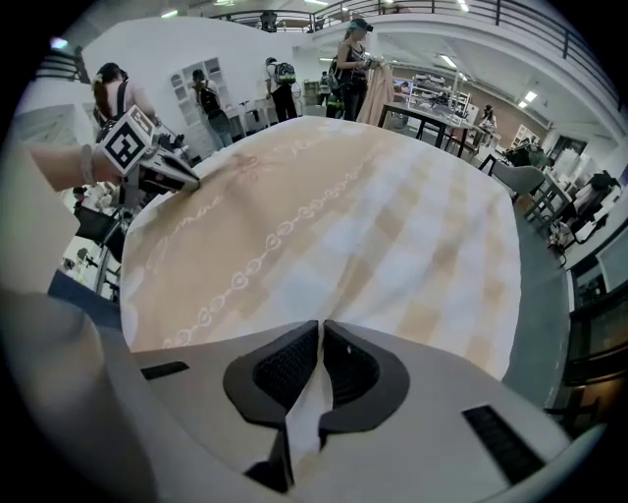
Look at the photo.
measured distance point (325, 238) to point (199, 142) (mm) = 3574
point (374, 149) to point (399, 280) straight line (mm) = 273
camera-to-point (267, 151) distance (mm) = 283
point (356, 154) vs point (325, 238) depth delta (mm) = 91
point (256, 208) camera range (mm) = 191
closer to camera (point (399, 280) vs point (374, 149)) = point (399, 280)
depth reading for point (199, 142) (mm) = 1958
